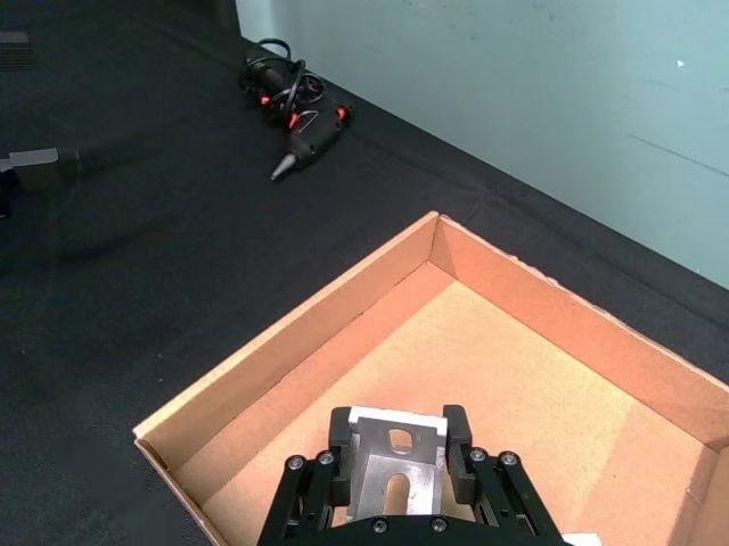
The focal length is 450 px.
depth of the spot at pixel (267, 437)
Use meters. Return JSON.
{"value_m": 0.216}
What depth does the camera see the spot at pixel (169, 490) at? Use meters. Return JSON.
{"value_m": 0.198}
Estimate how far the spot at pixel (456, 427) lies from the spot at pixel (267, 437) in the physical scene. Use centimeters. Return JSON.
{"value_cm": 10.6}
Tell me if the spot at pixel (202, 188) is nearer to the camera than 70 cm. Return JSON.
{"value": true}
